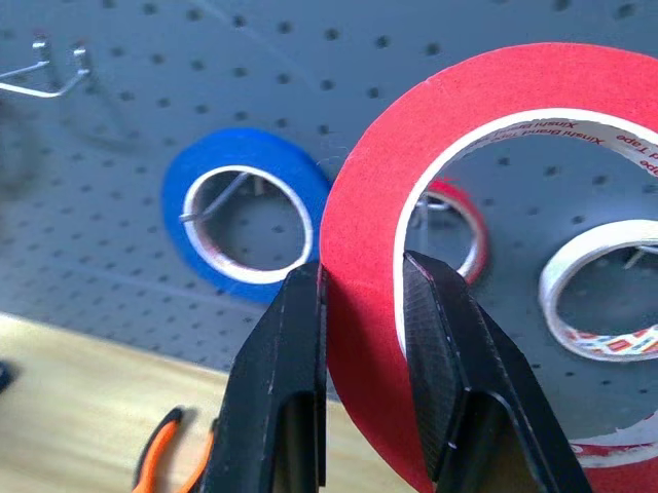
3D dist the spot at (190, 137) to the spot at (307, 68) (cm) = 8.3
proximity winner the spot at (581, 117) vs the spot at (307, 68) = spot at (581, 117)
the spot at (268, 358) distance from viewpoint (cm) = 6.5
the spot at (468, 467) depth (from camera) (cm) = 6.2
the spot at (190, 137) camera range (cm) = 23.9
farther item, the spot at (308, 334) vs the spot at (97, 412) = spot at (97, 412)
